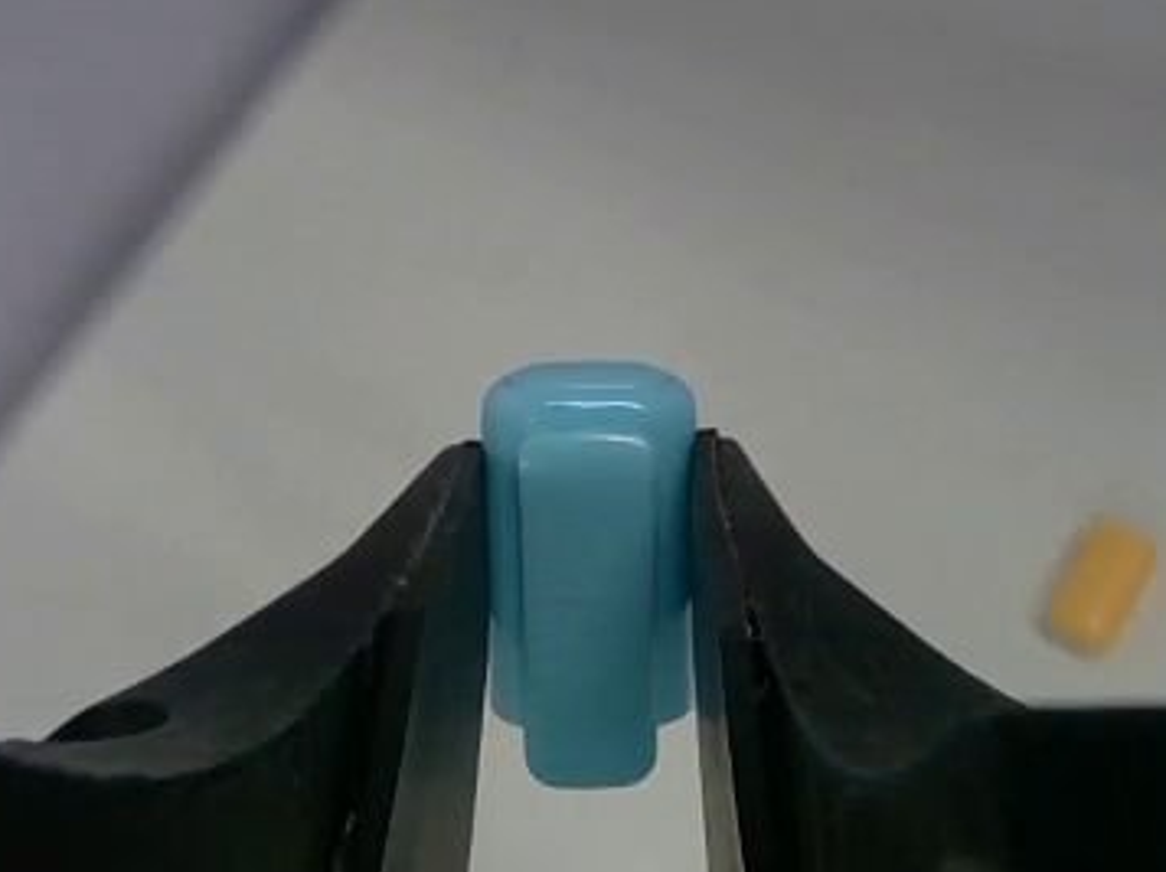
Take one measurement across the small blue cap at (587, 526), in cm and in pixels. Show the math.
Actual span ≈ 4.7 cm
Edge pixels: (587, 364), (587, 788)
Span in pixels = 788 − 364 = 424 px
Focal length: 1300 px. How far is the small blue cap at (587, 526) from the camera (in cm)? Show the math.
Distance = focal length × actual span ÷ span in pixels = 1300 × 4.7 ÷ 424 = 14.4 cm
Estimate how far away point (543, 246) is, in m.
0.59
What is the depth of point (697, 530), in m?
0.12
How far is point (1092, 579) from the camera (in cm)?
43.0
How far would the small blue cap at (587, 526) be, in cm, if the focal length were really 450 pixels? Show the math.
Distance = focal length × actual span ÷ span in pixels = 450 × 4.7 ÷ 424 = 5.0 cm
